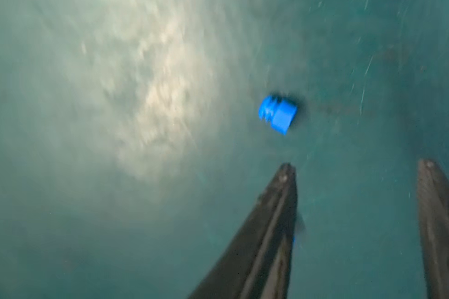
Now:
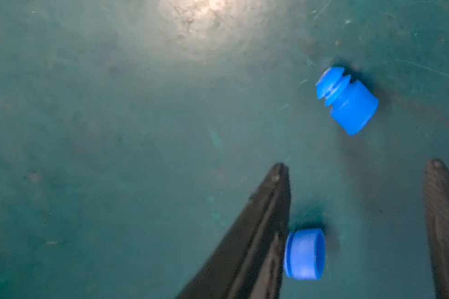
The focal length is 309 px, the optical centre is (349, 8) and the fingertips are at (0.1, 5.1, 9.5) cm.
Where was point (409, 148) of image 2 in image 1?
[328, 134]
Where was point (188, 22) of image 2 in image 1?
[169, 103]
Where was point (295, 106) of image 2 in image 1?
[249, 133]
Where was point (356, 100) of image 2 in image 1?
[282, 110]
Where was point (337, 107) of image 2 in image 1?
[272, 119]
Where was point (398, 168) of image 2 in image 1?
[325, 150]
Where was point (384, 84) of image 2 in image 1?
[301, 99]
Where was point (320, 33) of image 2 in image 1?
[254, 81]
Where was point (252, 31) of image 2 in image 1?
[211, 94]
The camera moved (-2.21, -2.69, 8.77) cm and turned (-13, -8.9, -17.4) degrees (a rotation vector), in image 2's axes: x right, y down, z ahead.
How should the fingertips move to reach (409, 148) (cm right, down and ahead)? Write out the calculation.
Match in image 1: (328, 134)
Lens distortion: small
With the camera's turn undone = (328, 134) rotated by (13, 8.9, 17.4) degrees = (351, 54)
Parallax in y = 54 − 148 = -94 px
Pixels from centre = 54 − 8 = 46 px
Depth = (focal length × move down − pixels from centre × move ahead) / parallax = (309 × (-2.69) − 46 × 8.77) / (-94) = (-831.21 − 403.42) / (-94) = -1234.63 / (-94) = 13.1 cm
Right of the camera ≈ 2.6 cm
Down from the camera ≈ 5.6 cm
From the fingertips = (right, down, depth) − fingertips = (2.6, 5.6, 13.1) − (0.1, 5.1, 9.5) = (2.5, 0.5, 3.6) cm
Between the fingers? no
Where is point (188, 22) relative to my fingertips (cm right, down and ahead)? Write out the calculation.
Match in image 1: (169, 103)
Lens distortion: small, but non-square pixels can throw off triangulation
Estimated depth ≈ 11.9 cm
Right of the camera = (x − centre x) × depth / focal length = (188 − 349) × 11.9 / 309 = -6.2 cm
Down from the camera = (y − centre y) × depth / focal length = (22 − 8) × 11.9 / 309 = 0.5 cm
From the fingertips = (right, down, depth) − fingertips = (-6.2, 0.5, 11.9) − (0.1, 5.1, 9.5) = (-6.3, -4.6, 2.4) cm
Between the fingers? no
